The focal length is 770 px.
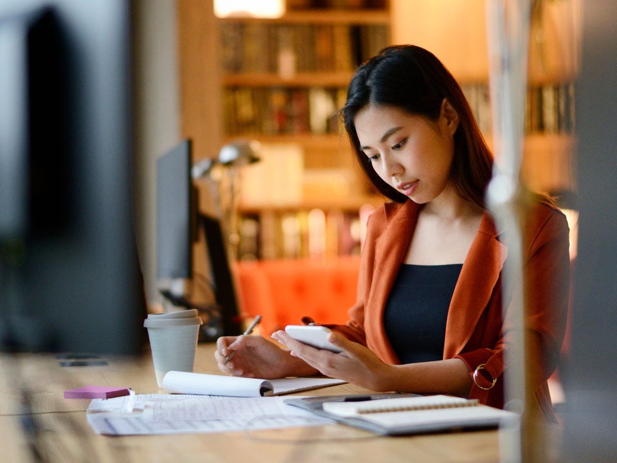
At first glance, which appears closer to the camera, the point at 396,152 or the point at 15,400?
the point at 15,400

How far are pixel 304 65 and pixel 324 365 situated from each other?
3197 mm

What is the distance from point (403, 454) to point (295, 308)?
2.84 meters

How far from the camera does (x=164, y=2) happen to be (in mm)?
3464

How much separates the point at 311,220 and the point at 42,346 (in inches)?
141

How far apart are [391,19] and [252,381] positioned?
3.39 metres

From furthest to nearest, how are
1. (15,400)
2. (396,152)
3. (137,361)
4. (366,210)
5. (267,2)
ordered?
(366,210)
(267,2)
(396,152)
(15,400)
(137,361)

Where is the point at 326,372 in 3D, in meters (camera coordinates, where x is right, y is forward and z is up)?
(0.03, 1.15, -0.21)

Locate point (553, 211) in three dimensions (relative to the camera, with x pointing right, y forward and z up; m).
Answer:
(0.47, 1.48, 0.04)

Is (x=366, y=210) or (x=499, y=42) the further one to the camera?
(x=366, y=210)

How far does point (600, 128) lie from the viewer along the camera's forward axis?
1.66 feet

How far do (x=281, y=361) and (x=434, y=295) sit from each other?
412mm

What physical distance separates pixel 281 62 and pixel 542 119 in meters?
3.69

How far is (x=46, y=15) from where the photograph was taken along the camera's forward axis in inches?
20.9

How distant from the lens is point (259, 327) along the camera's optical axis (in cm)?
235

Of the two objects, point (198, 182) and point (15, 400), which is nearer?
point (15, 400)

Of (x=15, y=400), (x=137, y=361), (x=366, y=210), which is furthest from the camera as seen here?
(x=366, y=210)

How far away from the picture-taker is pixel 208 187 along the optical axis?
346cm

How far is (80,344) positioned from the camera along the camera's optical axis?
549 mm

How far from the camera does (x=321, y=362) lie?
3.73ft

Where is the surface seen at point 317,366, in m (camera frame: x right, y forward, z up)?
(0.01, 1.15, -0.20)

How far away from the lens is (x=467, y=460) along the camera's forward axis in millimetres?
754

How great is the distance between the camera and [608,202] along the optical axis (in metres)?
0.54
